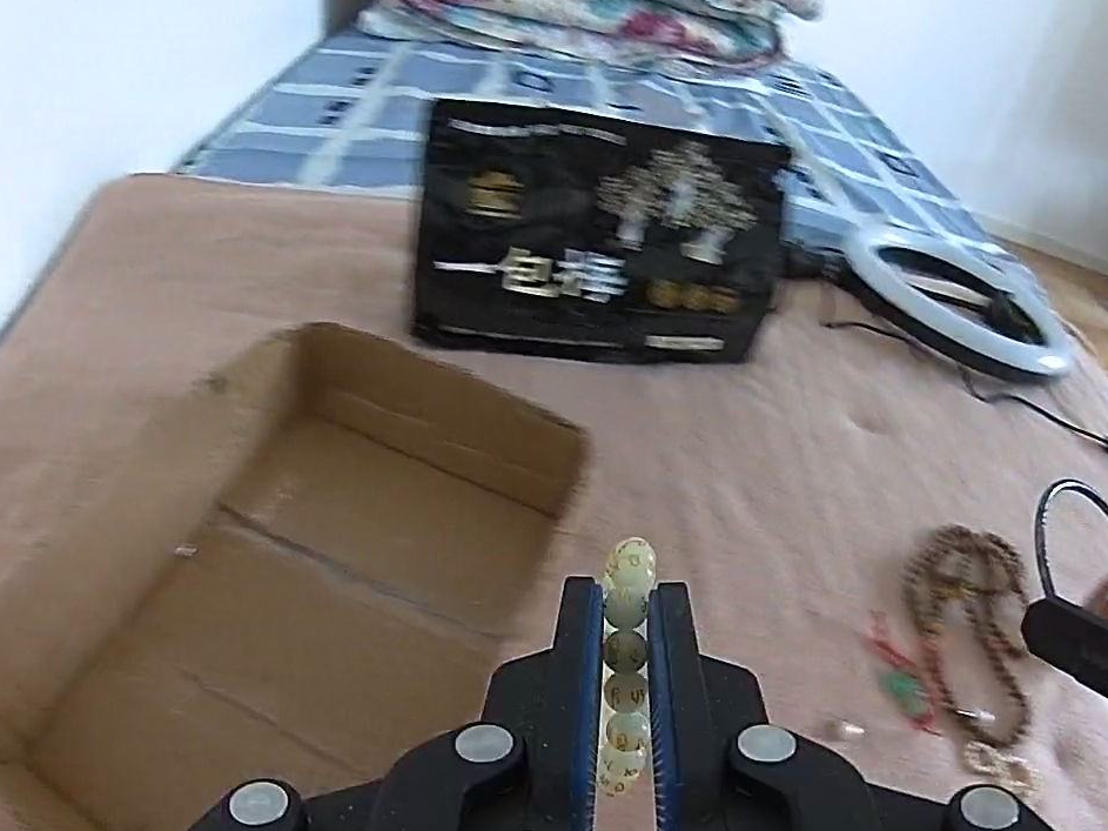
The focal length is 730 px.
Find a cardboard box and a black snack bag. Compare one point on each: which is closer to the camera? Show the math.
Cardboard box: at (293, 587), depth ≈ 29.0 cm
Black snack bag: at (586, 236), depth ≈ 43.1 cm
Compare the depths: 29.0 < 43.1
Answer: cardboard box
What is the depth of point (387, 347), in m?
0.34
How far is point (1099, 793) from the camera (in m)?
0.29
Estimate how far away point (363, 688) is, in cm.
26.5
